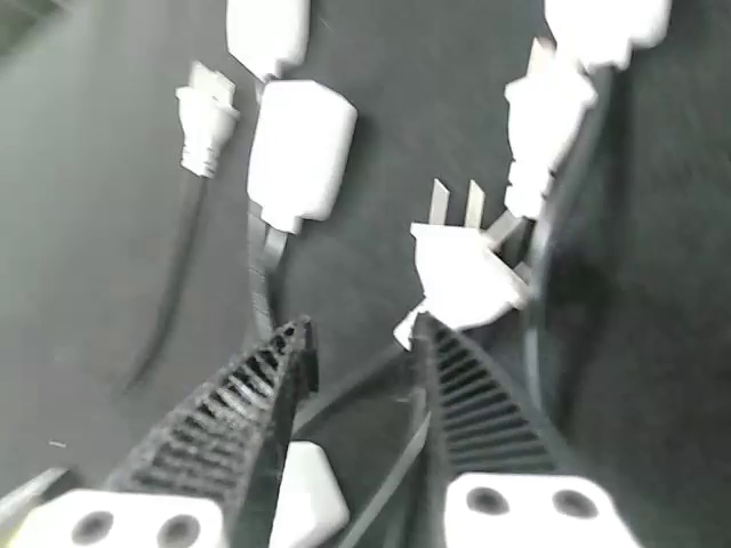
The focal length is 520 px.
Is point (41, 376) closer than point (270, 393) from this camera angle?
No

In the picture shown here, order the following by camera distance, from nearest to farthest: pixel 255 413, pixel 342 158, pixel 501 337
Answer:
pixel 255 413 → pixel 501 337 → pixel 342 158

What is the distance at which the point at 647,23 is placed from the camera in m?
0.138

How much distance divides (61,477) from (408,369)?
0.258 m

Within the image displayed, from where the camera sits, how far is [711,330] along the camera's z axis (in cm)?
12.1

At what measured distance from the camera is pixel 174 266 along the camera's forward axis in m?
0.283

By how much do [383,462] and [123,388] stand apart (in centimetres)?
18.1

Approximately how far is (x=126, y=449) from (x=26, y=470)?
0.132 meters

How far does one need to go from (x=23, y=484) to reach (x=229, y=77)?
0.978 feet

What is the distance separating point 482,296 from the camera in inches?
5.83

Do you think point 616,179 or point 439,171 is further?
point 439,171

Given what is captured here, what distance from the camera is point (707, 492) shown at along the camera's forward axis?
0.114 metres

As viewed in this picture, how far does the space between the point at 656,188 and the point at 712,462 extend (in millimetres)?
67

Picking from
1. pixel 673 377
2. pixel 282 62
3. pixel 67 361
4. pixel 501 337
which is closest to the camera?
pixel 673 377

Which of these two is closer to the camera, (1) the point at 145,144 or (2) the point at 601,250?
(2) the point at 601,250

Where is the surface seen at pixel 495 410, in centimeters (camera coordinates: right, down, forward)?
(2.5, 2.7, 9.6)

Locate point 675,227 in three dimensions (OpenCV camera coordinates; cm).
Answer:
(7.9, -1.0, 13.1)

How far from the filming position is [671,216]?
5.20 inches

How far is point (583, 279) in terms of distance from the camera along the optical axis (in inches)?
5.59

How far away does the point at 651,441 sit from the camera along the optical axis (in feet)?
0.406

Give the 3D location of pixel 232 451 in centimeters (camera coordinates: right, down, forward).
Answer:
(-2.1, 3.1, 8.8)

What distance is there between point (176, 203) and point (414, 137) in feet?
0.535

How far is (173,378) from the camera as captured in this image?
0.846ft
